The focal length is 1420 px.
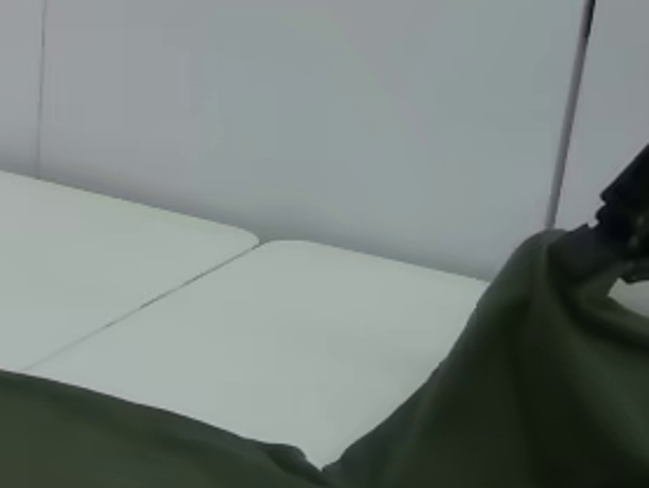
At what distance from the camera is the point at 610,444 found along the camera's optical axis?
574 millimetres

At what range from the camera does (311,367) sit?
2.438 feet

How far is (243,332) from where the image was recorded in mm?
779

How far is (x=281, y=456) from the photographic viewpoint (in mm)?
619

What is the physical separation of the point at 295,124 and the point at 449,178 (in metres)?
0.11

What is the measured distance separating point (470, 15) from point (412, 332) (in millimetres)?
202

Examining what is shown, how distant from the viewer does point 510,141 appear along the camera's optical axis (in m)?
0.89

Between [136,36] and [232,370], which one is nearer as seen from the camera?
[232,370]

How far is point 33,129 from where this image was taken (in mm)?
1012

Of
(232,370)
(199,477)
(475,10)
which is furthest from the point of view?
(475,10)

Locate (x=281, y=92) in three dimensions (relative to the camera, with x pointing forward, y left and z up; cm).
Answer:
(93.5, 2.8, 10.0)

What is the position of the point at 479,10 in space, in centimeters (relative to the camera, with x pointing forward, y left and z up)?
(87.4, -9.2, 14.0)

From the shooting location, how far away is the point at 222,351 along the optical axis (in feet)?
2.46

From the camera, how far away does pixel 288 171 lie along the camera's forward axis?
0.95 meters

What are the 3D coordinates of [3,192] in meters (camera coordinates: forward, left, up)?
(0.976, 0.223, 0.036)

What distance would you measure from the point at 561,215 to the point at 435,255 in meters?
0.09

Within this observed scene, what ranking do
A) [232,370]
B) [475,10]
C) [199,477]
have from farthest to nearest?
[475,10] > [232,370] > [199,477]

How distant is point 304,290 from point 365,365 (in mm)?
113

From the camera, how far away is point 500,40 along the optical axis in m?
0.87

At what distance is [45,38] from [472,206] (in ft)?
1.05

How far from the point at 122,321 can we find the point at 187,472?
0.621ft

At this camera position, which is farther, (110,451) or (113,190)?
(113,190)

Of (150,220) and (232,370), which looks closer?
(232,370)
